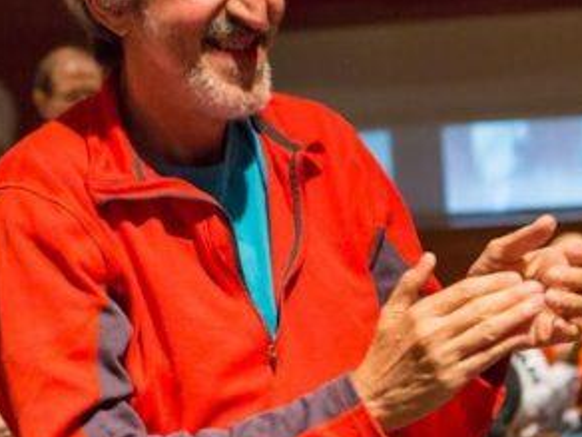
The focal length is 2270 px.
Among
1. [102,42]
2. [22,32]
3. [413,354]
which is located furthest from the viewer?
[22,32]

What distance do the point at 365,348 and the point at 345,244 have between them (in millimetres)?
94

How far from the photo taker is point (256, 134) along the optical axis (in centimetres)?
188

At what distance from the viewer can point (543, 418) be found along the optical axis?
5.40 m

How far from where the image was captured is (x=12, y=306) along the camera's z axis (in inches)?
67.0

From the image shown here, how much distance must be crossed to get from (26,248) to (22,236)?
12mm

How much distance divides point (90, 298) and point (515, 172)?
5700 millimetres

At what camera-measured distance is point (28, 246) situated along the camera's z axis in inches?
67.5

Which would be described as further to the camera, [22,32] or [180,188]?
[22,32]

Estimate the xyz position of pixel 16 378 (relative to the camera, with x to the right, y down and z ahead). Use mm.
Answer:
(-203, 118, 1685)

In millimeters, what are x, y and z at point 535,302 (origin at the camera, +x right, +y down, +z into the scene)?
(173, 59, 1616)

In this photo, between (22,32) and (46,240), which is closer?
(46,240)

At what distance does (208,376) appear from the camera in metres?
1.73

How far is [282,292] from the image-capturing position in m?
1.79

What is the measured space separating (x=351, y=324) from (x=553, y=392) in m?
3.67

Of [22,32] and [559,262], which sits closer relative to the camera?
[559,262]

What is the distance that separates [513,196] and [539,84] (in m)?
0.37

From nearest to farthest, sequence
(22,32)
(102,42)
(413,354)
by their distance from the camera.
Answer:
(413,354) → (102,42) → (22,32)

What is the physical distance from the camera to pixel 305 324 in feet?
5.86

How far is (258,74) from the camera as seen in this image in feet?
5.83

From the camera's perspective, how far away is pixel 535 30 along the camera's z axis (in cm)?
733

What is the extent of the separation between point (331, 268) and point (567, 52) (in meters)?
5.57

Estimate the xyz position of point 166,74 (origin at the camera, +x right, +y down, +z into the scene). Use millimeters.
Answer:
(-99, -114, 1792)
